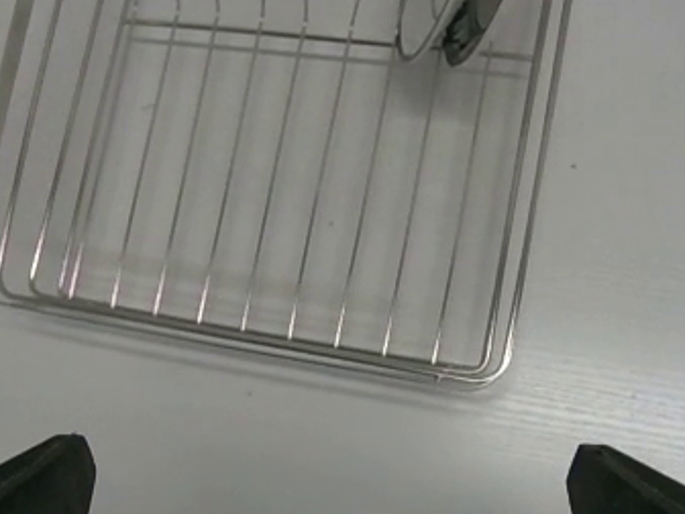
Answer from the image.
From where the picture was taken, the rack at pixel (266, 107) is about 548 millimeters away.
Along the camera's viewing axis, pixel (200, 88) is 560 millimeters out.
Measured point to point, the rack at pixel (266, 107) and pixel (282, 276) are 116 millimeters apart.
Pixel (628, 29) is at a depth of 514 millimeters.
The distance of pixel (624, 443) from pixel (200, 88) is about 357 millimeters.
